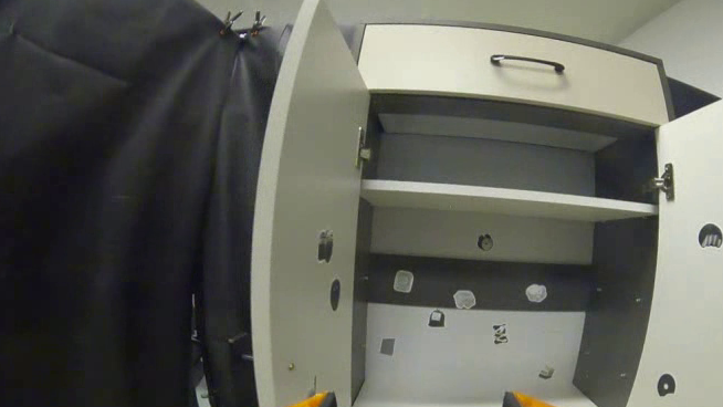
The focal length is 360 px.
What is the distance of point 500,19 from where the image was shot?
1.950 meters

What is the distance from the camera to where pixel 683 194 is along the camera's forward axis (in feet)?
1.103

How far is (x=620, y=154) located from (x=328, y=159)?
56.3cm

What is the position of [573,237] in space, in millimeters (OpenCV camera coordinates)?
(452, 73, 657)

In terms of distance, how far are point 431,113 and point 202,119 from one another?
0.556 m

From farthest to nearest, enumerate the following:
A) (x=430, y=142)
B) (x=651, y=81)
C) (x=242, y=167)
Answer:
(x=242, y=167)
(x=430, y=142)
(x=651, y=81)

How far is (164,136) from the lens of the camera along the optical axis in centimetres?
65.9

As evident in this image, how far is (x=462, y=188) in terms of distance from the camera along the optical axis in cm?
47.5

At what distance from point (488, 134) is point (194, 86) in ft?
2.233

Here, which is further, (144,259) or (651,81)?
(144,259)

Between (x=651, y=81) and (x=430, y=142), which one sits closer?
(x=651, y=81)

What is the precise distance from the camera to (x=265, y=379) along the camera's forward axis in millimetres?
203

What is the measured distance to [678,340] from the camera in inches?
11.31

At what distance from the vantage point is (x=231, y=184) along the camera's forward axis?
32.95 inches

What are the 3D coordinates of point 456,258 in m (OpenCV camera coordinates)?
(0.192, 0.126, 0.692)

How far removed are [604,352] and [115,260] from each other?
93.6cm

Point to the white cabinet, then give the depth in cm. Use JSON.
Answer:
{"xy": [486, 72], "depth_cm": 46.6}

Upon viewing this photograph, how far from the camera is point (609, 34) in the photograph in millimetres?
1736
